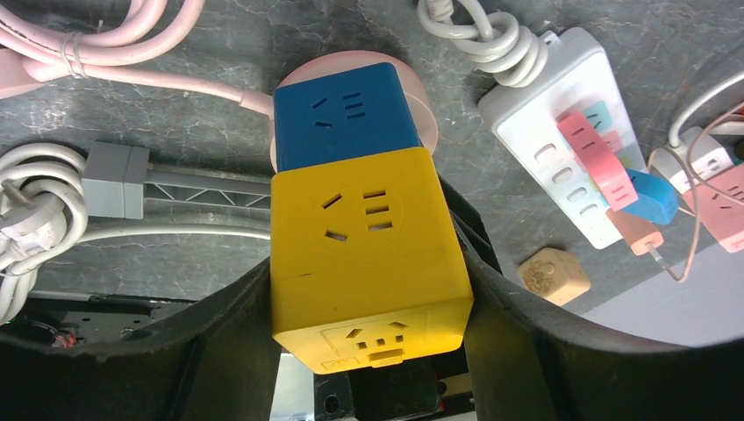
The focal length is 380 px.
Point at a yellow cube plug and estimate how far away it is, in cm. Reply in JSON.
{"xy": [351, 219], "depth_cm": 12.4}
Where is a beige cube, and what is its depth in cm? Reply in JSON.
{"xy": [553, 274], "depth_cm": 46.2}
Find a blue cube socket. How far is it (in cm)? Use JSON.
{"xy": [346, 114], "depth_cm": 16.1}
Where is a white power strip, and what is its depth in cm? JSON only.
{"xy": [544, 149], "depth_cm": 27.7}
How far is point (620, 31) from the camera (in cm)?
25.1
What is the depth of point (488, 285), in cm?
10.6
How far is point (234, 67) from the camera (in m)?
0.207
